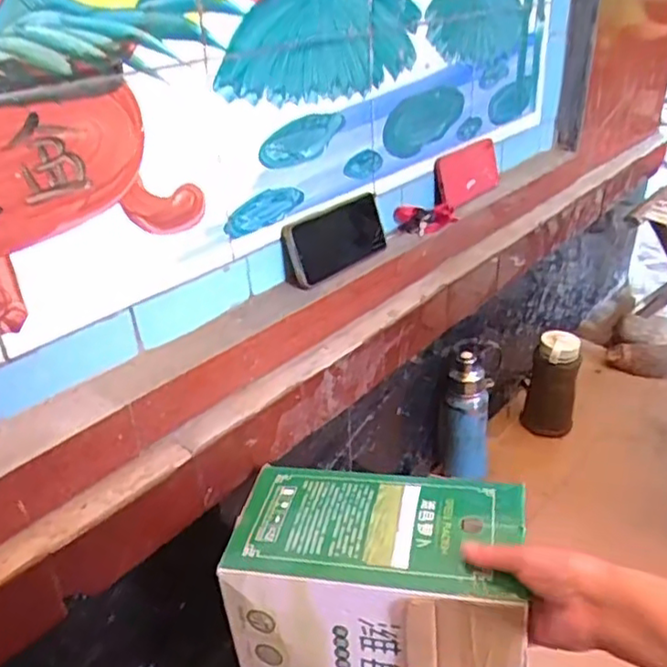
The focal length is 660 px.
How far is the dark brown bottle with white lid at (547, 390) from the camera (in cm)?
125.4
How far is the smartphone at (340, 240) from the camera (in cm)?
80.7
